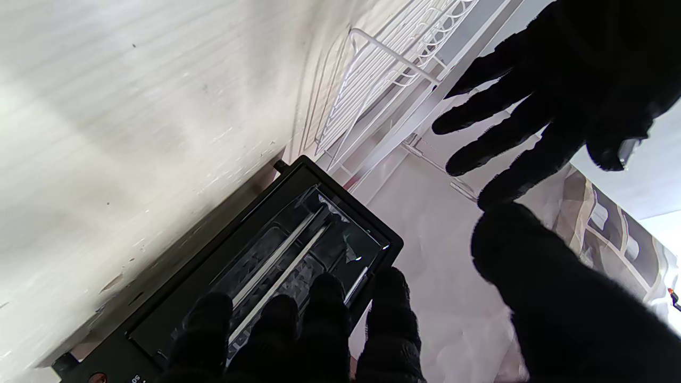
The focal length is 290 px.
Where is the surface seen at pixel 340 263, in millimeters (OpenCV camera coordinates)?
(13, 84, 334)

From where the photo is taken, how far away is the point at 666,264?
29.54 inches

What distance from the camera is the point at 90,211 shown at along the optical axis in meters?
0.143

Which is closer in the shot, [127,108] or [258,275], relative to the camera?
[127,108]

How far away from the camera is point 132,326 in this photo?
251mm

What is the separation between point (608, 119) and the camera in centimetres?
16.6

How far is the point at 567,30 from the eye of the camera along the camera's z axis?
0.183 meters

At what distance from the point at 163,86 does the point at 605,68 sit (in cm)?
24.1

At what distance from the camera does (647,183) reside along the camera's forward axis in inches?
33.09

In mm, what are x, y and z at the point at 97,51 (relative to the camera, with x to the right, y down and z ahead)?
(-73, -44, 91)

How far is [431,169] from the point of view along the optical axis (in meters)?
0.803

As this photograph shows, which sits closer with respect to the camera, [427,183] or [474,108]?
[474,108]

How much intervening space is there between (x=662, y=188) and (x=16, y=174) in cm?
129.2

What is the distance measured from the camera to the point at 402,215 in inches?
28.97

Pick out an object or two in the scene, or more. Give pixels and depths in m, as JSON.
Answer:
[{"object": "door", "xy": [298, 250], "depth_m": 0.326}]

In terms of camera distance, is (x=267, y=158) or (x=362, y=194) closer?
(x=267, y=158)

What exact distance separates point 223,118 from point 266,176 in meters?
0.189
